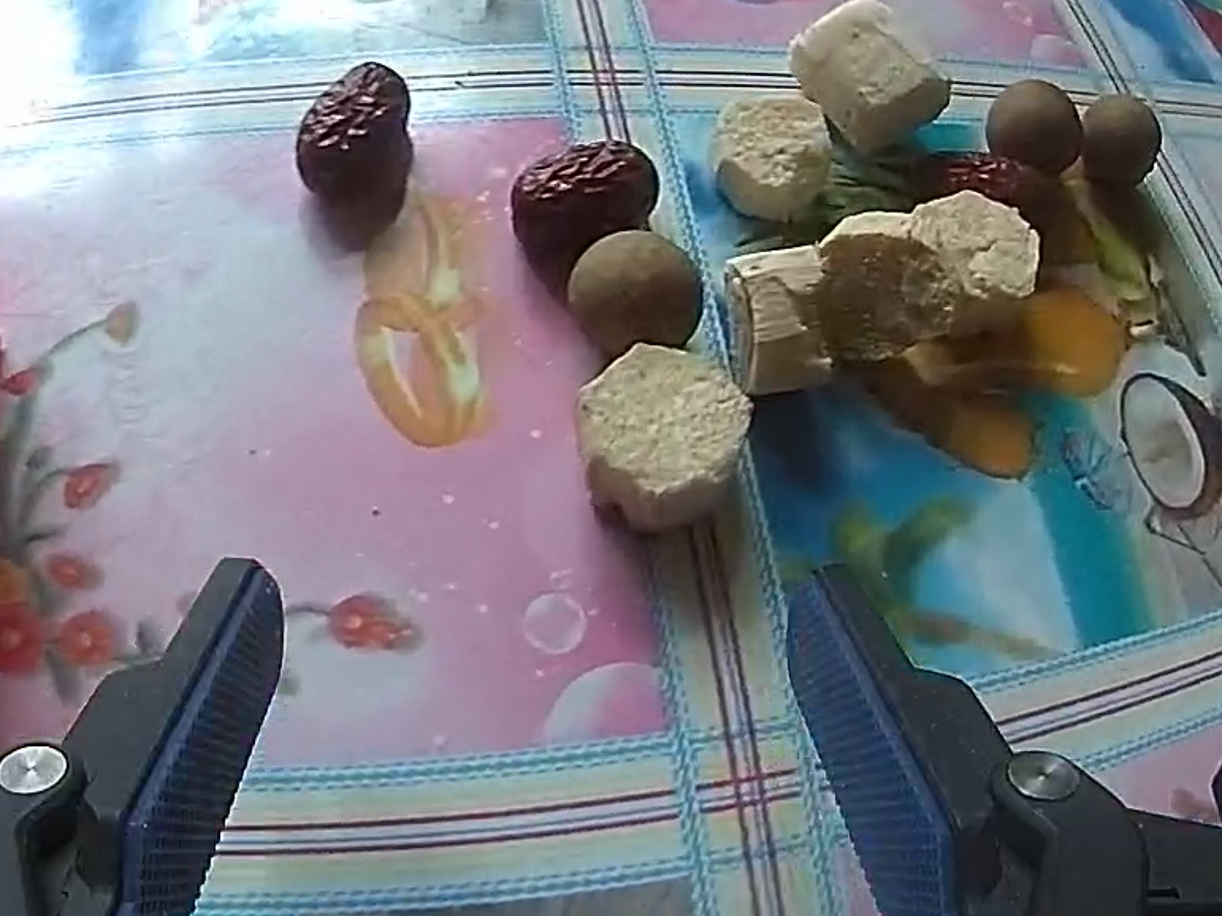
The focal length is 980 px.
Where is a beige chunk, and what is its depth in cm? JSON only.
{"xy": [663, 419], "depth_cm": 14.7}
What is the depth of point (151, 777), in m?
0.075
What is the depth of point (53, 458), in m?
0.154
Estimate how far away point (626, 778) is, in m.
0.135
